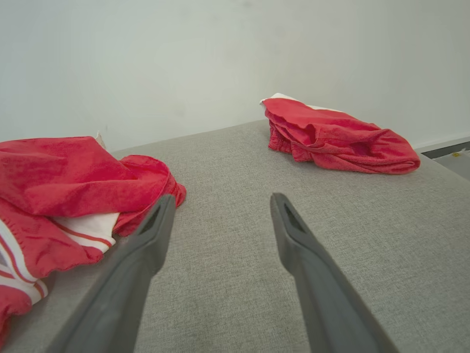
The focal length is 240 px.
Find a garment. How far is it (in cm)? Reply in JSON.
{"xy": [316, 133], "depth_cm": 25.3}
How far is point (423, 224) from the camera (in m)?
0.210
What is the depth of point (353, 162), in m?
0.276
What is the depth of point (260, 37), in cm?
55.0
